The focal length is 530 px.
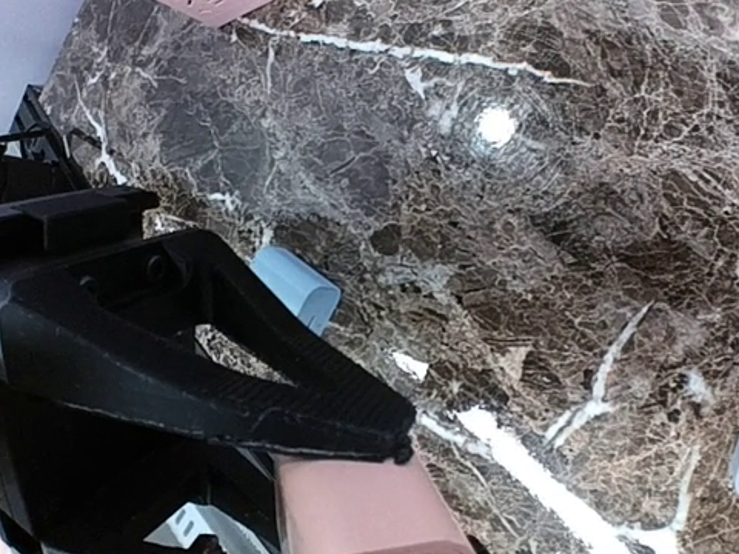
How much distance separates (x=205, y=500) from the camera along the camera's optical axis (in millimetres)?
144

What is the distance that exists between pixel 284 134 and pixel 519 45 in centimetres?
14.3

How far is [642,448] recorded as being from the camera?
18.7 centimetres

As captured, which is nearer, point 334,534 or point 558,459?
point 334,534

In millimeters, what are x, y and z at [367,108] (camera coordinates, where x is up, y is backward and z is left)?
(88, -268, 1)

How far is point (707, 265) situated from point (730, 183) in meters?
0.034

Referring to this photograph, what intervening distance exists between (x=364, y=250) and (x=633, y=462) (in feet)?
0.525

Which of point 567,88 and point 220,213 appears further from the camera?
point 220,213

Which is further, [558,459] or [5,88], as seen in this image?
[5,88]

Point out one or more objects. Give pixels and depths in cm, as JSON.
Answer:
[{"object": "pink plug", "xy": [374, 539], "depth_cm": 6.8}]

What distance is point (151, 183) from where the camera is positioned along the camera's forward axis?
14.38 inches

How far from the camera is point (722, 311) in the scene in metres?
0.175

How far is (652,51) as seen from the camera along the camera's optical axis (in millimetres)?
193

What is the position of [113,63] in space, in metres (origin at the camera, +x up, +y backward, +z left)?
(0.199, -0.420, 0.233)

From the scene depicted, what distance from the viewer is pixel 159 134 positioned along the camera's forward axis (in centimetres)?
36.5

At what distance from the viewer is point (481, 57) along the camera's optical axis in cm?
23.6

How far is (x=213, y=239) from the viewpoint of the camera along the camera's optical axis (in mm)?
127

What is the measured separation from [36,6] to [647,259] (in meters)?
0.653
